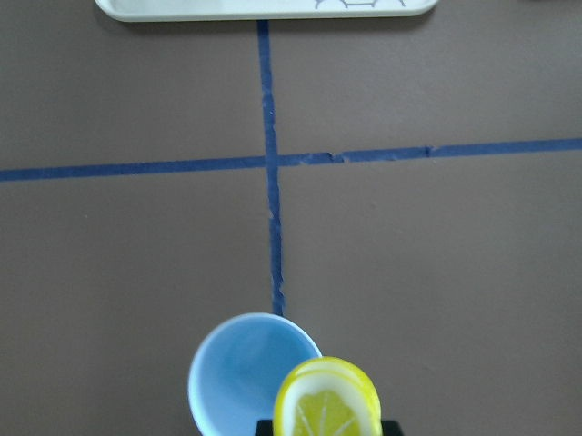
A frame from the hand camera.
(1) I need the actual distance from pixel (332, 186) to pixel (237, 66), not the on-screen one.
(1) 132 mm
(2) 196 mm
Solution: (1) 132 mm
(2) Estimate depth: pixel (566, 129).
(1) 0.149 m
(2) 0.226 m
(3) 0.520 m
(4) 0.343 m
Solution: (4) 0.343 m
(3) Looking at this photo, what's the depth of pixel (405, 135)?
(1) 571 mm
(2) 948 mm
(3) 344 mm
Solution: (3) 344 mm
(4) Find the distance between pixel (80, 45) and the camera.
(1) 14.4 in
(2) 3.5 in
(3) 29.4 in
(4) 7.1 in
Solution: (1) 14.4 in
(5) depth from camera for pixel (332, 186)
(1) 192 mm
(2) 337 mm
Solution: (2) 337 mm
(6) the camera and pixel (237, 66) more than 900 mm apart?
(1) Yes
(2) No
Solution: (2) No
